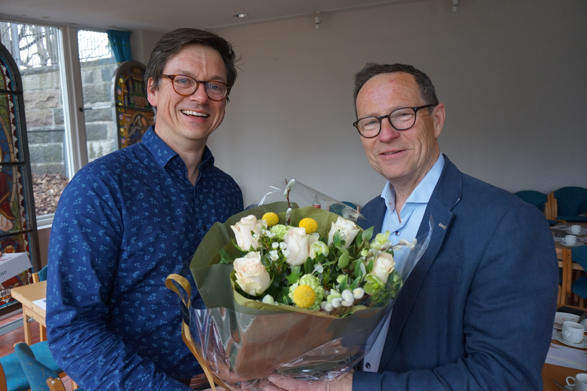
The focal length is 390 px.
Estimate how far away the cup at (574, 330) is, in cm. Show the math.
Edge pixels: (561, 332), (583, 332)
Actual size ≈ 9.4 cm
Apparent size = 583 - 561 = 22 px
Depth = focal length * actual size / apparent size = 390 * 9.4 / 22 = 166.6 cm
